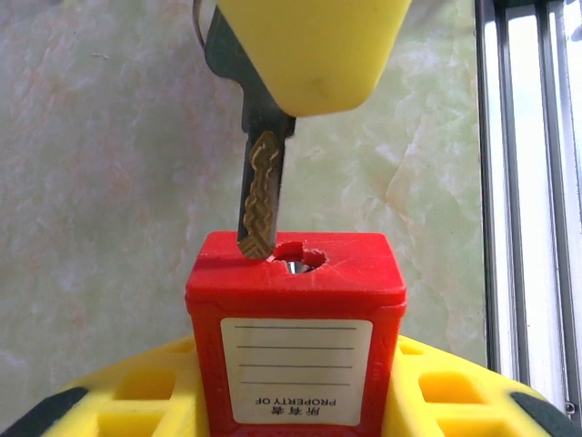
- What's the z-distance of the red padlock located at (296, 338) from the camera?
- Roughly 6.3 cm.
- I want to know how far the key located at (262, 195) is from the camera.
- Roughly 6.4 cm.
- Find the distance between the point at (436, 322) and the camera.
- Roughly 27.3 cm.
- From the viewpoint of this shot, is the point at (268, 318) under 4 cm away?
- No.
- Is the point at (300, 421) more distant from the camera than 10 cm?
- No.
